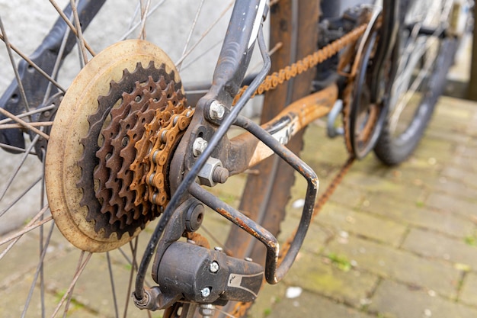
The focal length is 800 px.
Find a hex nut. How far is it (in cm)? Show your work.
Location: (210, 172)
Opposite edges: (200, 183), (221, 165)
Apparent size = sqrt((221 - 200)^2 + (183 - 165)^2) = 28 px
True size ≈ 2.0 cm
Depth = focal length * true size / apparent size = 800 * 2.0 / 28 = 57.1 cm
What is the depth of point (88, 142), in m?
0.541
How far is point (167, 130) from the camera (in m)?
0.552
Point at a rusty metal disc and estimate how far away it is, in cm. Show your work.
Location: (77, 143)
Opposite edges: (66, 238), (115, 44)
Apparent size = sqrt((115 - 66)^2 + (238 - 44)^2) = 200 px
True size ≈ 13.5 cm
Depth = focal length * true size / apparent size = 800 * 13.5 / 200 = 54.0 cm
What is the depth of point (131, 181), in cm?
55.8
